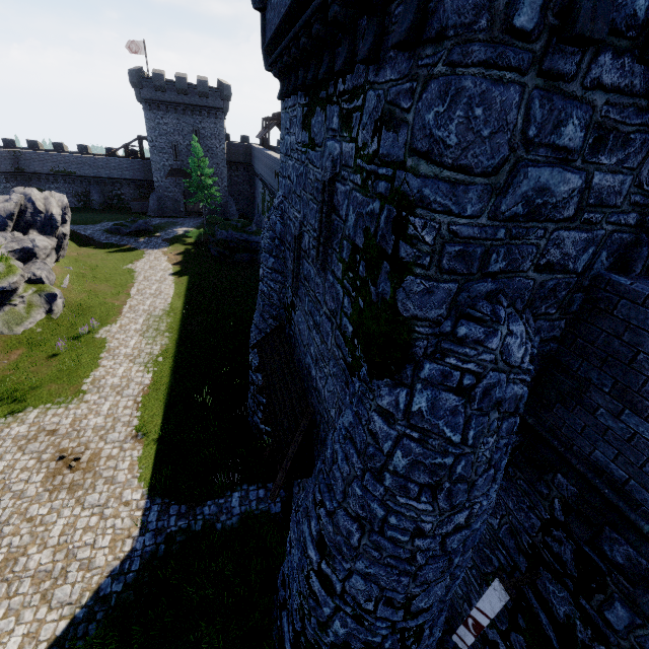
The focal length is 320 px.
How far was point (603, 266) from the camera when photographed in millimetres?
4336

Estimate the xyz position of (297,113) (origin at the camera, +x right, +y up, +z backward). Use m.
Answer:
(-0.70, 5.48, -8.41)

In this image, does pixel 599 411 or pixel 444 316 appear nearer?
pixel 444 316

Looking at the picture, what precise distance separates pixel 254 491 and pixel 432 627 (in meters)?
7.87

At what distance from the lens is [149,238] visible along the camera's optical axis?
37000 millimetres

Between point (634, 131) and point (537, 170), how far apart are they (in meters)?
1.16

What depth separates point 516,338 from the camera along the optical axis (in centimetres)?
400

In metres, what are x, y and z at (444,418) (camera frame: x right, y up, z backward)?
(1.50, -1.17, -4.06)

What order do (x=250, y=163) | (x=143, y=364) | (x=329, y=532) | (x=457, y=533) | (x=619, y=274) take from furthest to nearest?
1. (x=250, y=163)
2. (x=143, y=364)
3. (x=329, y=532)
4. (x=457, y=533)
5. (x=619, y=274)

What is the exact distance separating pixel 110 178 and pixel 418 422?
5764 cm

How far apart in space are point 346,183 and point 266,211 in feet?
120

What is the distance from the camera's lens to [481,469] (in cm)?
438

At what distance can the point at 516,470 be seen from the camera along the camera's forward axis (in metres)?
6.39

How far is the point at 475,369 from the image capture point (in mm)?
3982

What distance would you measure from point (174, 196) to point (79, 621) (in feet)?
161

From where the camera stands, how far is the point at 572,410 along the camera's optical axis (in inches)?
189

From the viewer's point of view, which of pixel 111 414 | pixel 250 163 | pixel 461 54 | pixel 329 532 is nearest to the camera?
pixel 461 54

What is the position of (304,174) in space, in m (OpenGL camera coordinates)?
(-0.49, 3.70, -8.03)

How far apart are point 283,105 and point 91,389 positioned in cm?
1535

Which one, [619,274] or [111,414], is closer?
[619,274]

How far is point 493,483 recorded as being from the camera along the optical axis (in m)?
4.92

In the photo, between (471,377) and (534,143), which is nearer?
(534,143)

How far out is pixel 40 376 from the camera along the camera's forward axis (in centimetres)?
1628
